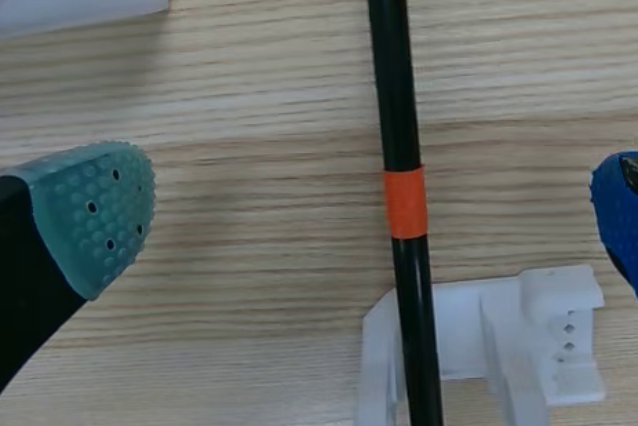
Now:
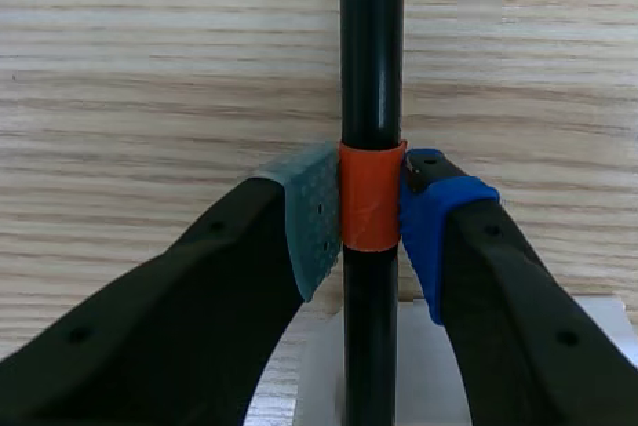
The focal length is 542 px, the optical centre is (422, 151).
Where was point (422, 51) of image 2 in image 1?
[425, 102]
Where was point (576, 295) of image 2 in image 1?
[556, 266]
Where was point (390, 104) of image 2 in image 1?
[406, 137]
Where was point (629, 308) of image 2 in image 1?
[596, 272]
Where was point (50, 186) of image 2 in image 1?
[178, 221]
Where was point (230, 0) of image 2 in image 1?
[296, 83]
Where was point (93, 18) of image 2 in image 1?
[207, 104]
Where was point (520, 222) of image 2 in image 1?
[506, 215]
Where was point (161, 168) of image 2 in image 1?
[254, 201]
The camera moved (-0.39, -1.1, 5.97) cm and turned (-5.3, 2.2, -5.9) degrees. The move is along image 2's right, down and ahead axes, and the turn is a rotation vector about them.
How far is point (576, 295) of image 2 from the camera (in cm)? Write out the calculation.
Same point in image 1: (556, 266)
Lens distortion: small
Corrected for the turn = (556, 266) rotated by (5.3, -2.2, 5.9) degrees = (523, 226)
Parallax in y = 226 - 295 = -69 px
Pixels from centre = 226 - 151 = 75 px
Depth = (focal length * move down - pixels from centre * move ahead) / parallax = (542 * (-1.1) - 75 * 5.97) / (-69) = (-596.2 - 447.75) / (-69) = -1043.95 / (-69) = 15.1 cm
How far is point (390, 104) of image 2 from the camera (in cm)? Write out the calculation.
Same point in image 1: (406, 137)
Lens distortion: small
Corrected for the turn = (406, 137) rotated by (5.3, -2.2, 5.9) degrees = (389, 84)
Parallax in y = 84 - 104 = -20 px
Pixels from centre = 84 - 151 = -67 px
Depth = (focal length * move down - pixels from centre * move ahead) / parallax = (542 * (-1.1) - (-67) * 5.97) / (-20) = (-596.2 - (-399.99)) / (-20) = -196.21 / (-20) = 9.8 cm
